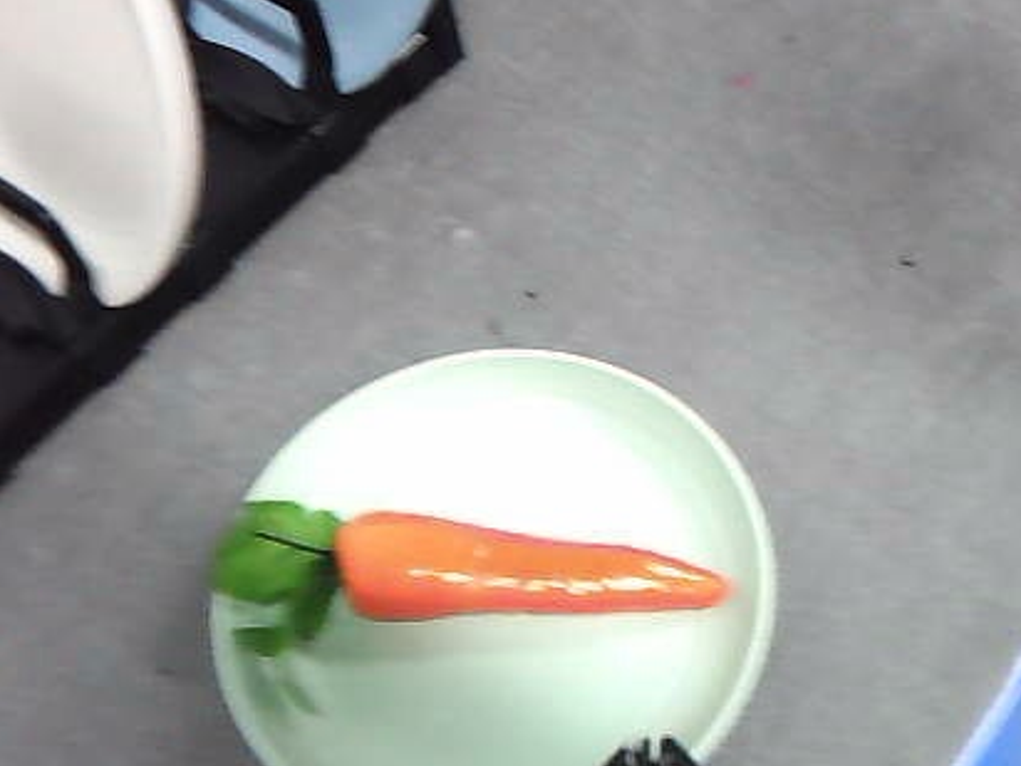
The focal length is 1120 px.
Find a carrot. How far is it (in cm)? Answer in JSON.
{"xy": [410, 566], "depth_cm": 39.3}
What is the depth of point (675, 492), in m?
0.418
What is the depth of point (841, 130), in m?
0.520
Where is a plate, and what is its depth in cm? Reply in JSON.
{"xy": [442, 735], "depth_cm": 40.6}
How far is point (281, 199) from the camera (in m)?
0.511
